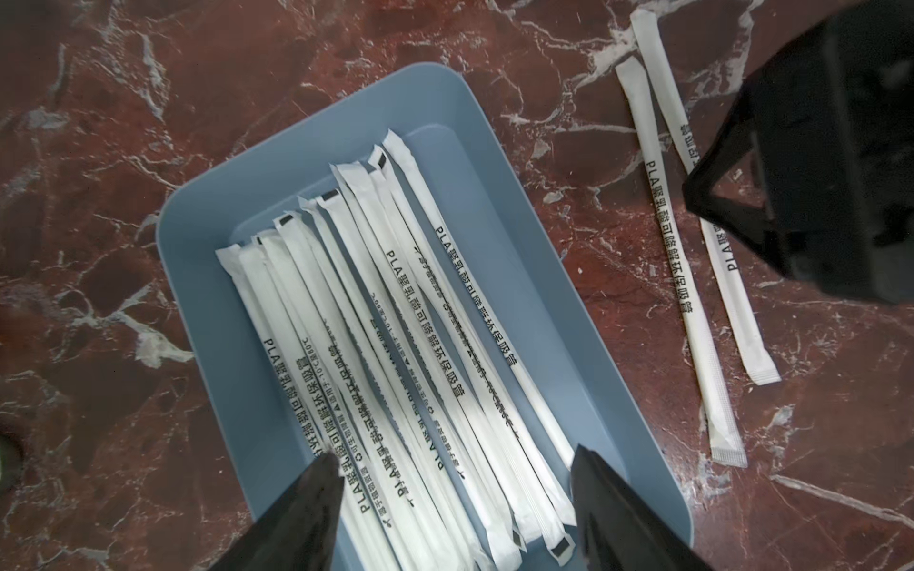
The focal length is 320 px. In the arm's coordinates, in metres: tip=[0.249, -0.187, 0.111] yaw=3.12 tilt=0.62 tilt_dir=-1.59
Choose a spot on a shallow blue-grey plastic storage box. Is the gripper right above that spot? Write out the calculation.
Shallow blue-grey plastic storage box: at (276, 163)
Where the gripper would land: (457, 402)
Offset right in the image ≈ -0.105 m
Offset up in the image ≈ 0.129 m
Image right, in the arm's axes = (cos(yaw), sin(yaw)) = (cos(3.12), sin(3.12)) = (-1.000, 0.022)
Image up, in the arm's axes = (-sin(yaw), cos(yaw)) = (-0.022, -1.000)
Move = offset right · image right + offset up · image up = -0.105 · (-1.000, 0.022) + 0.129 · (-0.022, -1.000) = (0.102, -0.131) m
Target = tip + move = (0.249, -0.187) + (0.102, -0.131) = (0.351, -0.318) m
Distance to move = √(0.102² + (-0.131)²) = 0.166 m
Lined up (within 0.02 m)? 0.166 ≥ 0.02, so no
